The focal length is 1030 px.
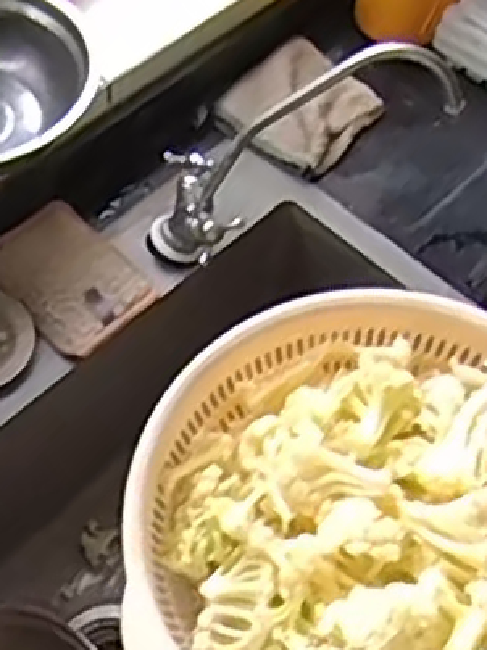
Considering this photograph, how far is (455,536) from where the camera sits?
1.765ft

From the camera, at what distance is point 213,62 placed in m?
0.839

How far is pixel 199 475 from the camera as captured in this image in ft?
1.938

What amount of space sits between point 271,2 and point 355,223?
0.204 meters

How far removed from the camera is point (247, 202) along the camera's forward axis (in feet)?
2.793

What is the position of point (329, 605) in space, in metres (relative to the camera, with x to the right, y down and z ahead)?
(0.043, 0.141, 0.527)

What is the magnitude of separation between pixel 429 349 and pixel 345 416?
6.5cm

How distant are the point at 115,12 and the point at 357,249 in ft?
0.948

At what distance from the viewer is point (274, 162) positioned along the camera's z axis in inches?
33.03

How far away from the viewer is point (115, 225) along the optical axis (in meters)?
0.803

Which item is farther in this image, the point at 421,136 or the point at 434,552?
the point at 421,136

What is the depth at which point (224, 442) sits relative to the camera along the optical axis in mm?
594

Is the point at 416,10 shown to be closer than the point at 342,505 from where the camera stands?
No

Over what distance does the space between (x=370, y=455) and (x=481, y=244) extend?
30.3cm

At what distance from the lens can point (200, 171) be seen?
75.7cm

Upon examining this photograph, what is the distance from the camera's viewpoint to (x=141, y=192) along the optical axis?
2.683 feet

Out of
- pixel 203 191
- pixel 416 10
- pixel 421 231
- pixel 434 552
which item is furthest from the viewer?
pixel 416 10

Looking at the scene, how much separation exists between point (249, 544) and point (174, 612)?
58 millimetres

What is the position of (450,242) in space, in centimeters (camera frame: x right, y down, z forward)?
(16.2, -6.5, 82.6)

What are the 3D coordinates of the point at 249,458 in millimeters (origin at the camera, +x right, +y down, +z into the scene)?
(3, 76, 584)

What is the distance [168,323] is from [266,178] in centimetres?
18.5

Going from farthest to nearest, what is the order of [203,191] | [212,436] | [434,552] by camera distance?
[203,191]
[212,436]
[434,552]

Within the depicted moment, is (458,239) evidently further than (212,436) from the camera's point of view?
Yes
